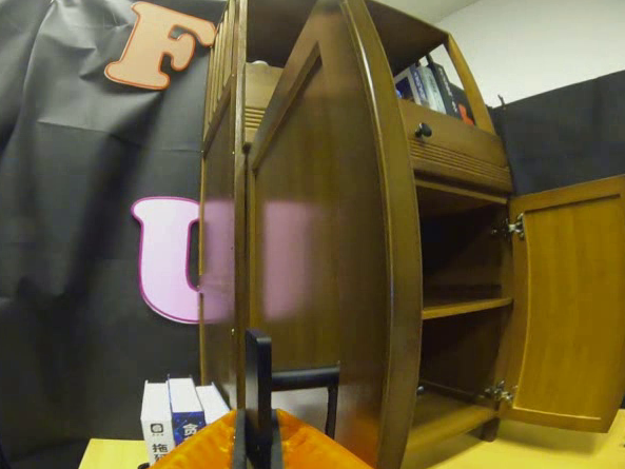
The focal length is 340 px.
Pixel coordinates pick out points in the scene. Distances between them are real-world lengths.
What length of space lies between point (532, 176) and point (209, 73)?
1346 mm

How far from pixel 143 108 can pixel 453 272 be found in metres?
0.814

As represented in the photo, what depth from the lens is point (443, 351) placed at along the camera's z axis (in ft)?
2.434

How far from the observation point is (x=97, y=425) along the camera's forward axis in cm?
46.8

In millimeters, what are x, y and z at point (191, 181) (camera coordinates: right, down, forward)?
(-256, -132, 681)

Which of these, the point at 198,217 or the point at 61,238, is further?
the point at 198,217

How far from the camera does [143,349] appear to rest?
1.869ft

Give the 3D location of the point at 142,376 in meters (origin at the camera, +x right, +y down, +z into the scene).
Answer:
(-0.331, 0.325, 0.557)

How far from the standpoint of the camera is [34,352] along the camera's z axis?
15.41 inches

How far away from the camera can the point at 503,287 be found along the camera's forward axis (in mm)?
613

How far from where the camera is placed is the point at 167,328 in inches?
23.93

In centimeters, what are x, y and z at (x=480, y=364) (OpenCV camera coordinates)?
(38.5, 31.1, 63.3)

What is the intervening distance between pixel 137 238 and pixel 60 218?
0.164m

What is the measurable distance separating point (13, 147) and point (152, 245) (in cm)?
35.9

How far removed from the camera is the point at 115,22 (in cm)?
58.5

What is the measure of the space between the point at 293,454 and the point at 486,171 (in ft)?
2.090

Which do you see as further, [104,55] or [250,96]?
[104,55]

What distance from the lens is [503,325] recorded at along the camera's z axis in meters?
0.599

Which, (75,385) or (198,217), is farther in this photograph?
(198,217)

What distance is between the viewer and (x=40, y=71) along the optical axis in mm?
445

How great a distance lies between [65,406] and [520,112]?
1.943 m
